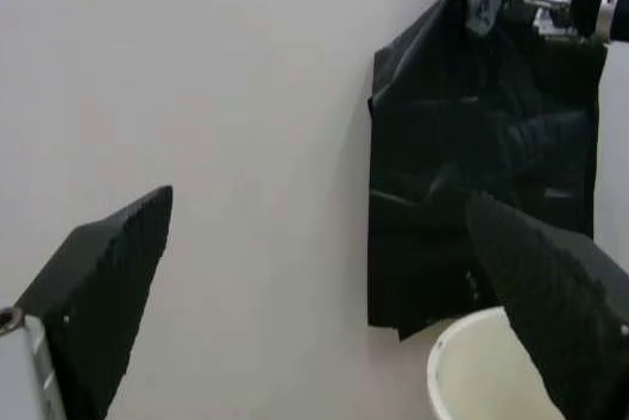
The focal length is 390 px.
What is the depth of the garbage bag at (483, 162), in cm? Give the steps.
True span ≈ 31.8 cm
Opposite edges: (371, 154), (595, 171)
Span in pixels = √((595 - 371)² + (171 - 154)²) = 225 px
Depth = focal length × true span / span in pixels = 390 × 31.8 / 225 = 55.1 cm
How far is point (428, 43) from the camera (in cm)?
50.3
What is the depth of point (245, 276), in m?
0.581
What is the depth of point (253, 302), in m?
0.589
